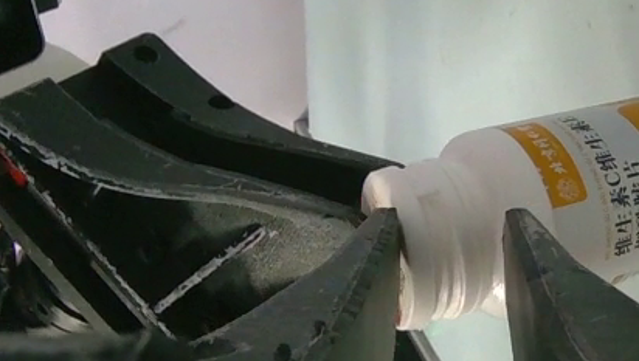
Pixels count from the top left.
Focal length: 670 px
For this image, is point (521,20) less than 10cm away from the camera?
A) No B) Yes
Answer: A) No
For this image, is point (546,344) less than 3.6cm away from the camera?
A) No B) Yes
Answer: A) No
For this image, is point (67,56) less than 10cm away from the camera?
A) No B) Yes
Answer: A) No
For this image, is point (511,199) less than 9cm away from the camera?
A) No B) Yes
Answer: A) No
For this image, is point (566,172) less than 9cm away from the camera?
A) No B) Yes
Answer: A) No
For this image, is point (168,90) less than 50cm away from the camera?
A) No B) Yes
Answer: B) Yes
Check whether the distance from the camera to point (476,25) is below 40cm.
A) No B) Yes
Answer: B) Yes
